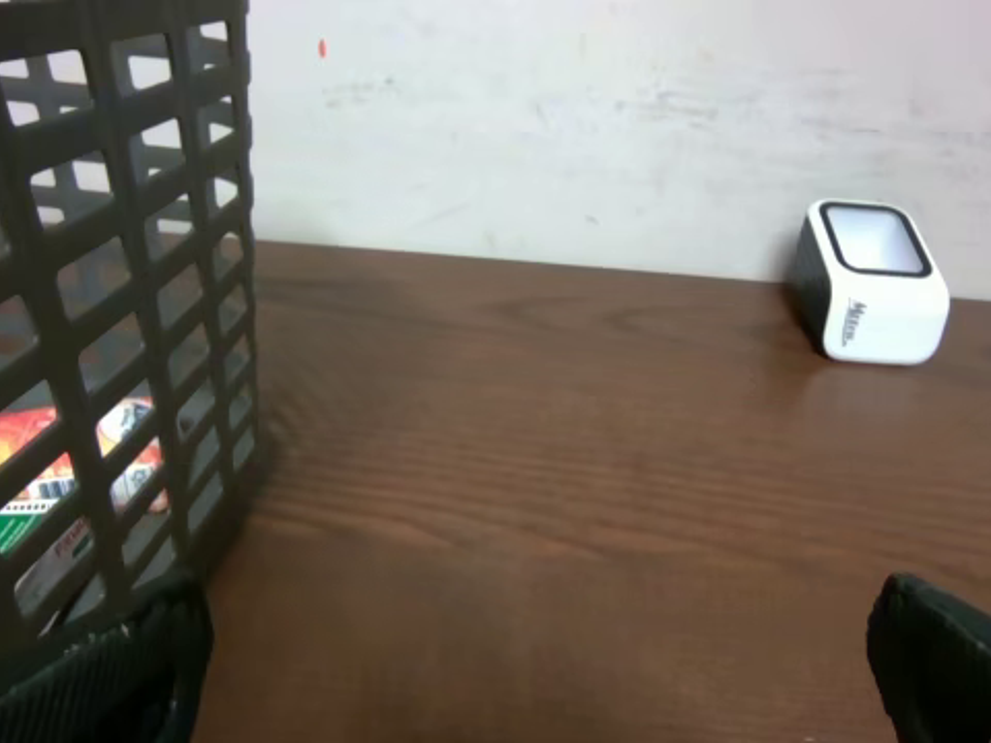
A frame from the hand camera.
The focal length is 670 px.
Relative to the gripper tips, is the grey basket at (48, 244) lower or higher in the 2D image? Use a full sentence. In the 2D image, the grey basket at (48, 244) appears higher than the gripper tips.
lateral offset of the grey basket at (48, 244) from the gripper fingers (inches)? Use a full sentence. The arm's lateral step to align the jaws with the grey basket at (48, 244) is 4.4 inches to the left.
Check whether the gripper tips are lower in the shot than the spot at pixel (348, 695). No.
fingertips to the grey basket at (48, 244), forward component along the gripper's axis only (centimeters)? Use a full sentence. The gripper's remaining advance to be level with the grey basket at (48, 244) is 7.7 centimeters.
